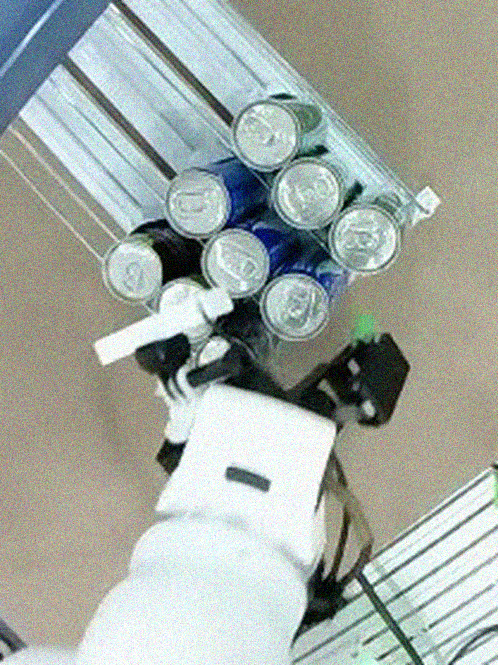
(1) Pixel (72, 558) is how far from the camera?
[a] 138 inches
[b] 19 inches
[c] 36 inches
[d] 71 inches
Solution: [c] 36 inches
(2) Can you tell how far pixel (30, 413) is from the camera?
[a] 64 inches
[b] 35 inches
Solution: [b] 35 inches
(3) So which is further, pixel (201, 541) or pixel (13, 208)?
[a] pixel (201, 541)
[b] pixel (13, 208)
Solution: [b] pixel (13, 208)
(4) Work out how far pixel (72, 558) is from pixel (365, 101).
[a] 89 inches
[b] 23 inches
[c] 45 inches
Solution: [b] 23 inches
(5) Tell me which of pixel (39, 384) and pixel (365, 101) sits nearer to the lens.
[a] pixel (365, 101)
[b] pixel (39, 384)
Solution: [a] pixel (365, 101)
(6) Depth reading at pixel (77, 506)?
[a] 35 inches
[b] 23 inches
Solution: [a] 35 inches
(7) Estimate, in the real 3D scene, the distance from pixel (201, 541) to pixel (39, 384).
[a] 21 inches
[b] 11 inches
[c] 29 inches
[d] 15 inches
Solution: [a] 21 inches
